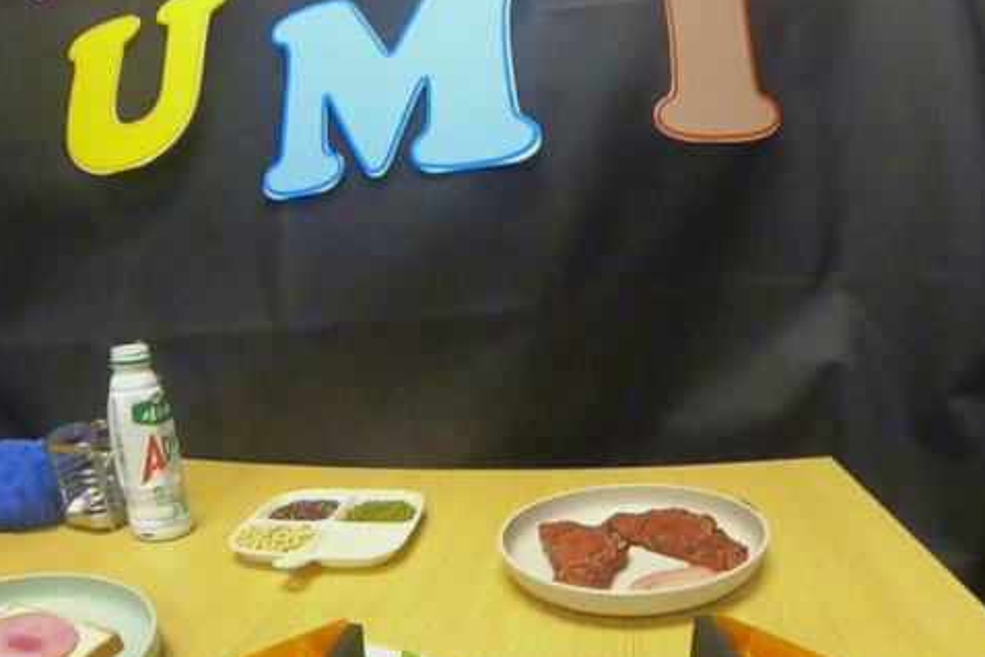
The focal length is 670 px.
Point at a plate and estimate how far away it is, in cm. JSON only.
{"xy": [588, 505], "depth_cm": 59.7}
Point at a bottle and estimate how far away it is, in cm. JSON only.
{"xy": [139, 406], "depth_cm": 52.6}
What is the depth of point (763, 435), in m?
0.777
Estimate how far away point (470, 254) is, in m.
0.743
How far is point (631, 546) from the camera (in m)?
0.506
